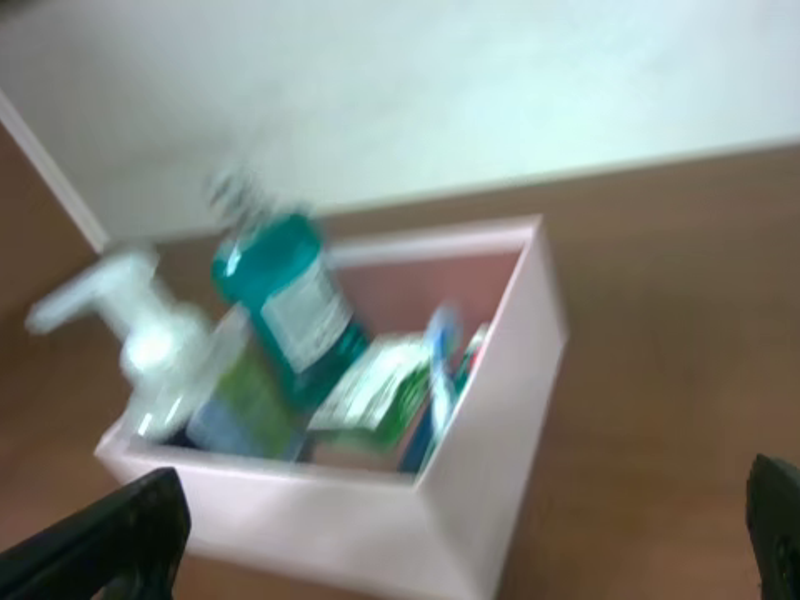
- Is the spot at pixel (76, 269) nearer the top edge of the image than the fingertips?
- yes
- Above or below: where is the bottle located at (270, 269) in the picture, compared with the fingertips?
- above
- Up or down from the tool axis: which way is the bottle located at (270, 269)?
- down
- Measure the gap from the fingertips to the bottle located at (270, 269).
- 27.6 centimetres
